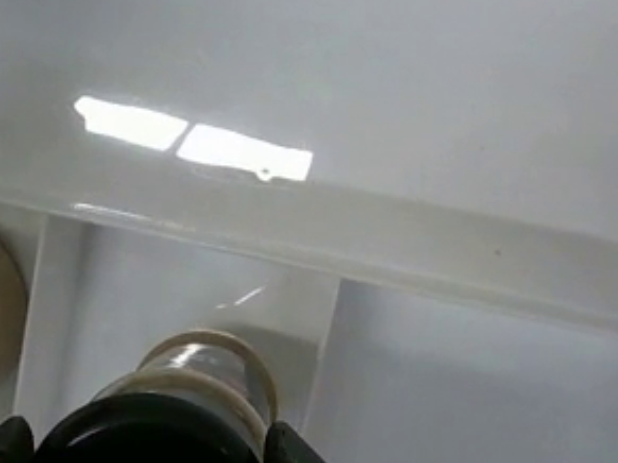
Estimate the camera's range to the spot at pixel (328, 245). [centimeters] Around 24.6 cm.
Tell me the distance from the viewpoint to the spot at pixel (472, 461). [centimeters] Around 24.5 cm.
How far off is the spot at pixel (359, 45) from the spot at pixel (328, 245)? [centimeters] Around 5.6 cm.
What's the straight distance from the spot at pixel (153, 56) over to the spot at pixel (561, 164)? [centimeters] Around 11.8 cm.
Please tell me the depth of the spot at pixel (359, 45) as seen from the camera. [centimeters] Around 24.3 cm.
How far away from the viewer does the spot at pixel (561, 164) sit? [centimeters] Around 24.0 cm.
